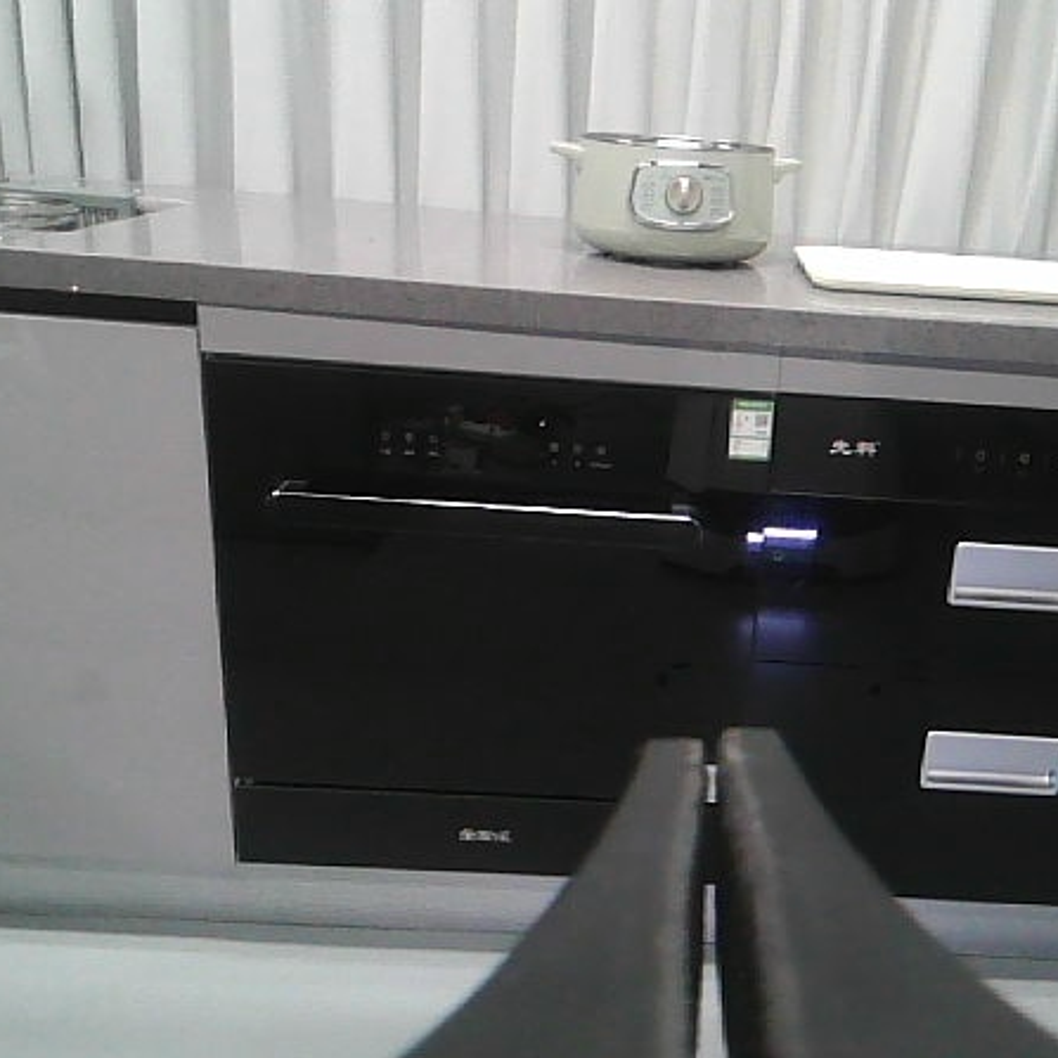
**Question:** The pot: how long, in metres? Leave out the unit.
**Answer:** 0.2

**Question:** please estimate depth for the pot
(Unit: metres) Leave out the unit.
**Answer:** 1.3

